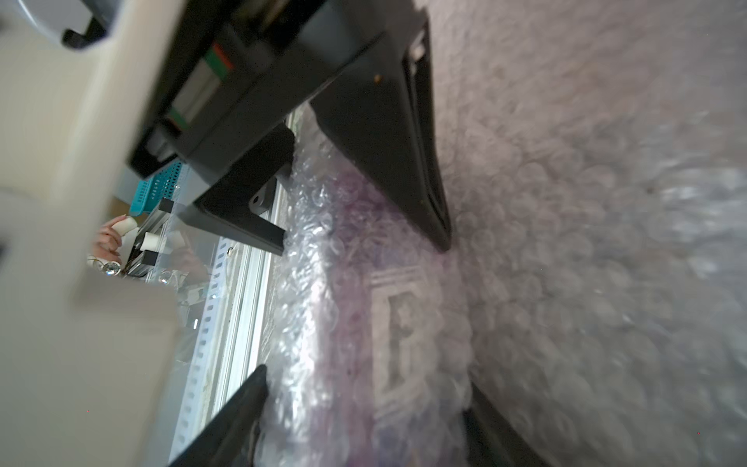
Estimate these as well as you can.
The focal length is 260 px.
Depth-wise, along the approach, the bubble wrap at 592,102 lies in front of the fingers by 0.036m.
Relative to my fingers, the bubble wrap at 592,102 is on my right.
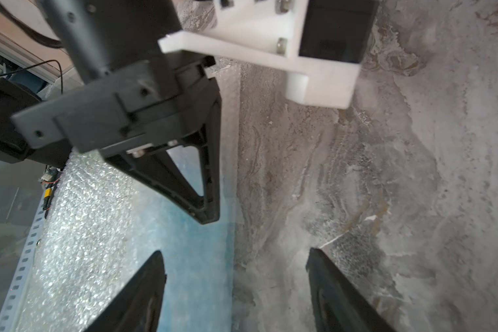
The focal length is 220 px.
Depth-wise, along the approach, the bubble wrap sheet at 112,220 lies in front of the fingers by 0.141m.
Relative to my fingers, the bubble wrap sheet is on my left.
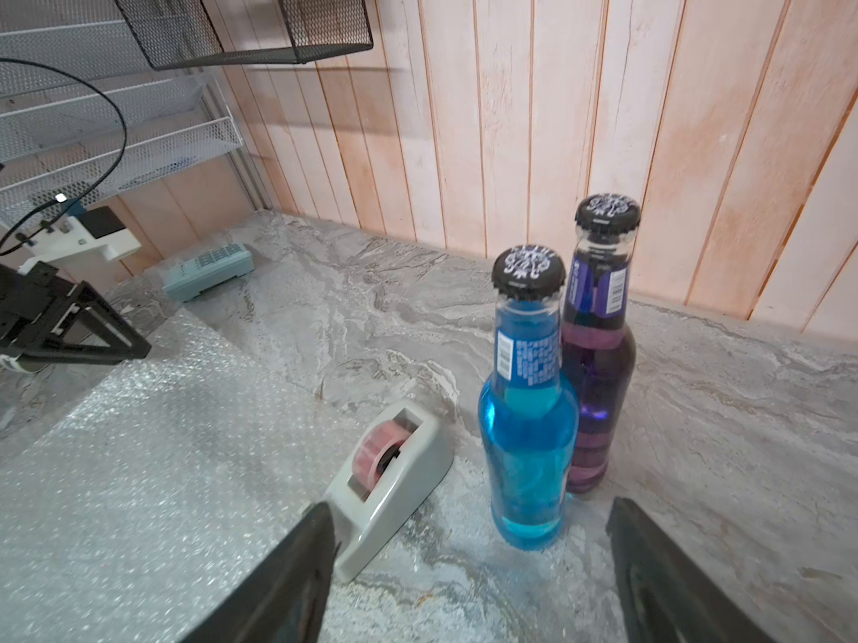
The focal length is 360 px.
Depth-wise, along the approach, the cap at 527,266 lies in front of the fingers by 0.066m.
Relative to my fingers, the bright blue wine bottle at 527,400 is on my right.
